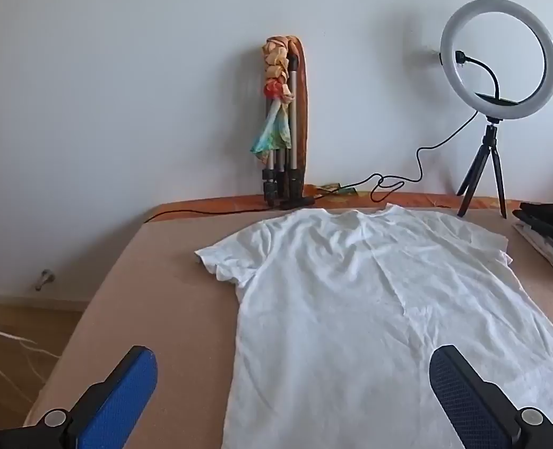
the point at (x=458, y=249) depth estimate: 47.2cm
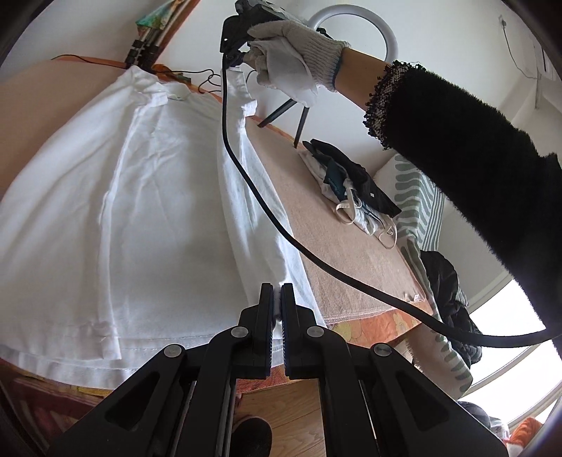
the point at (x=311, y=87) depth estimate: 19.4cm
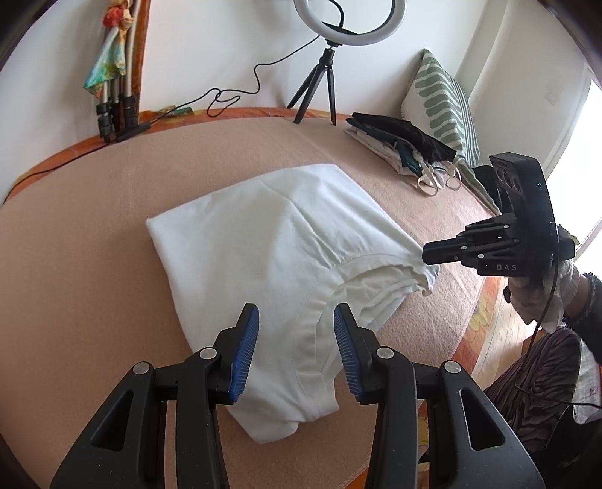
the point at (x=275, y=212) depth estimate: 19.9cm
